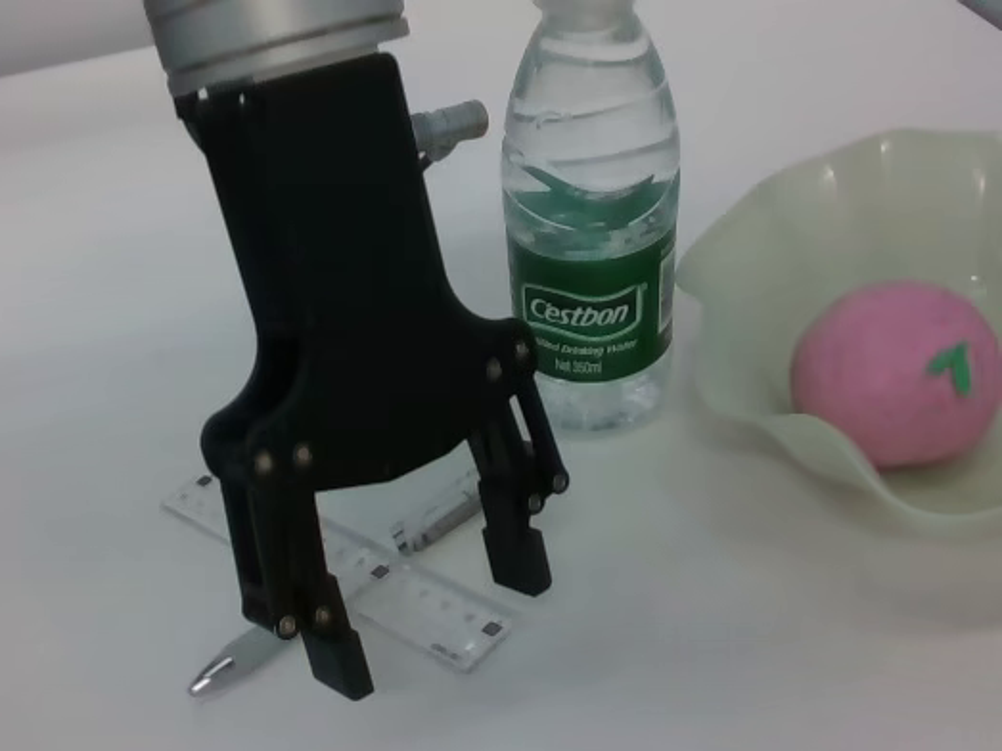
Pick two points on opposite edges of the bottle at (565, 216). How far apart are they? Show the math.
Real span ≈ 5.7 cm
Edge pixels: (504, 216), (677, 216)
Span in pixels = 677 - 504 = 173 px
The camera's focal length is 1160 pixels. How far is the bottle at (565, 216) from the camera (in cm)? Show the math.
Distance = focal length · real span / span in pixels = 1160 · 5.7 / 173 = 38.2 cm
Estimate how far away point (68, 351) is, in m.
0.531
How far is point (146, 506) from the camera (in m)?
0.447
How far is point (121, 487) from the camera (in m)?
0.457
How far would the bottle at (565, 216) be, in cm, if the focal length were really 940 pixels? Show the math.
Distance = focal length · real span / span in pixels = 940 · 5.7 / 173 = 31.0 cm
